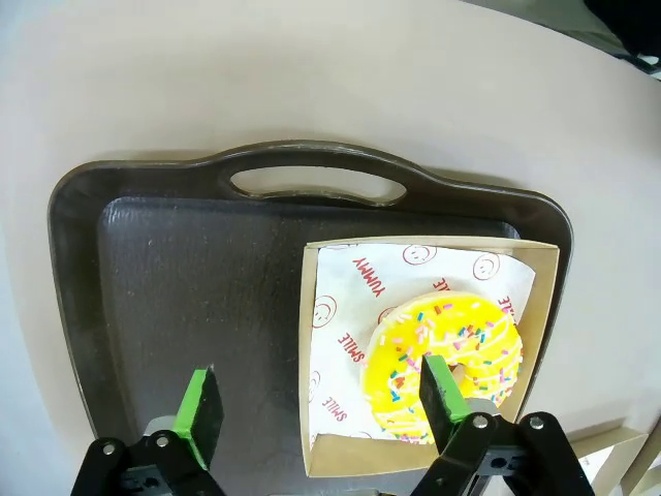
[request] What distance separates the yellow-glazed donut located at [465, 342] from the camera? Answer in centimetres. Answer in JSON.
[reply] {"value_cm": 17.7}
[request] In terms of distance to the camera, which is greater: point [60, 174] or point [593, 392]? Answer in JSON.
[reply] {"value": "point [593, 392]"}
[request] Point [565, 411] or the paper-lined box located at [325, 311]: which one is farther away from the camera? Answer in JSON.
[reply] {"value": "point [565, 411]"}
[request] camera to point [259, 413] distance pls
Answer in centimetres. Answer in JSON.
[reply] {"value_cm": 22.3}
